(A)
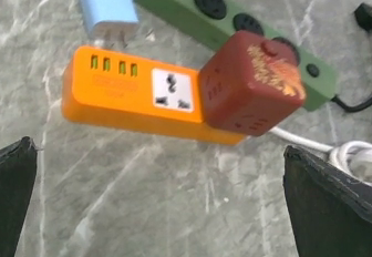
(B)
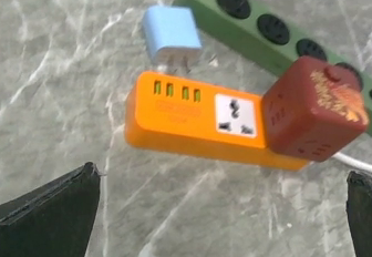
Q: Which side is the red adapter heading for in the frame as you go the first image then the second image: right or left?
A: Right.
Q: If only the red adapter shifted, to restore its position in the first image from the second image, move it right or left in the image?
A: Left.
